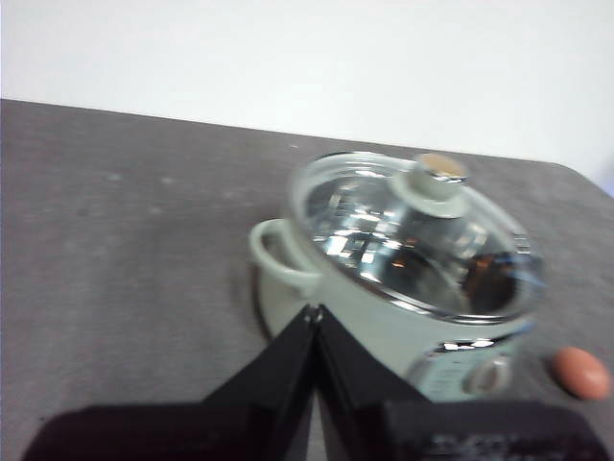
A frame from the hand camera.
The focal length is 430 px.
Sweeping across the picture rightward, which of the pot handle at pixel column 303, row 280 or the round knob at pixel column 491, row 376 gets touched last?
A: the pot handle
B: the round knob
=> B
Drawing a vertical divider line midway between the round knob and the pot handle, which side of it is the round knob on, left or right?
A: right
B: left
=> A
